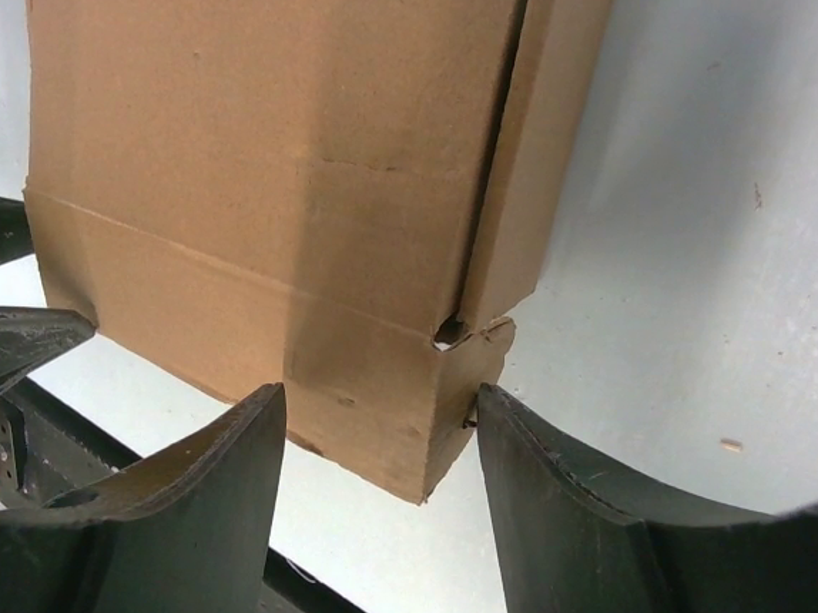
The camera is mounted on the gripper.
Query: How far left or right of the fingertips is the box near (280, 174), in millimetres?
Result: 25 millimeters to the left
Query: Along the approach direction, how far is the box near (280, 174) past the fingertips, in millimetres?
Result: 37 millimeters
